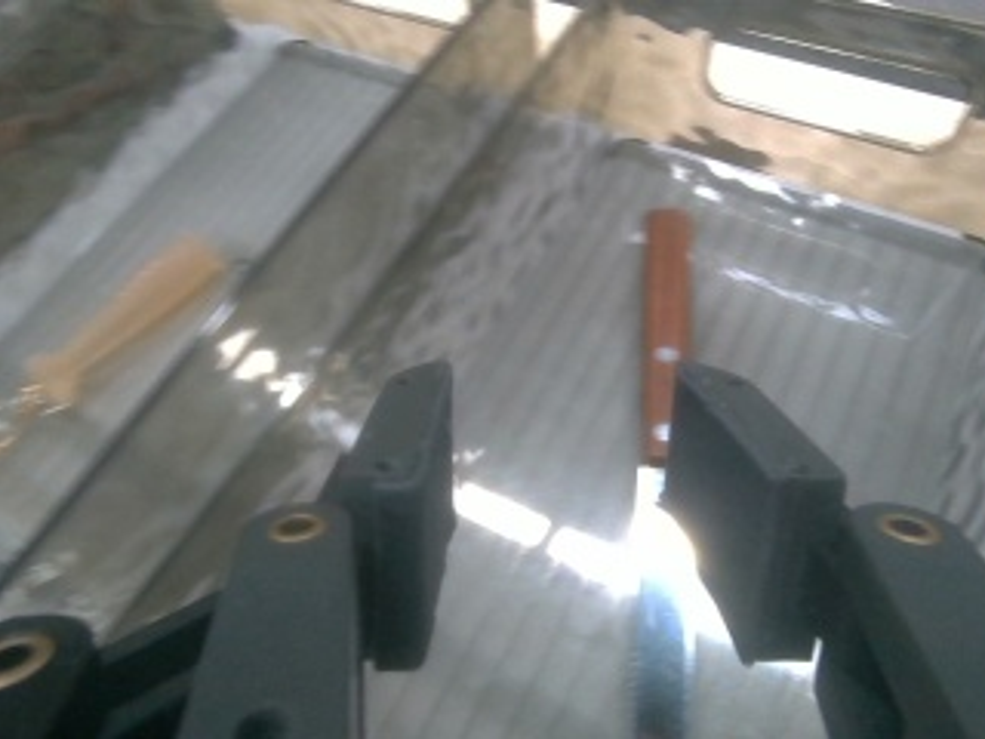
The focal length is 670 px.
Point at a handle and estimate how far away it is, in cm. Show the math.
Location: (186, 269)
Endpoints: (43, 389), (209, 247)
Span in the image = √((209 − 43)² + (389 − 247)²) = 218 px
Real span ≈ 8.1 cm
Distance = focal length × real span / span in the image = 670 × 8.1 / 218 = 24.9 cm
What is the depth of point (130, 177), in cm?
30.3
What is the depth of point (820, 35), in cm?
21.1
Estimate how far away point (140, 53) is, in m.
0.30
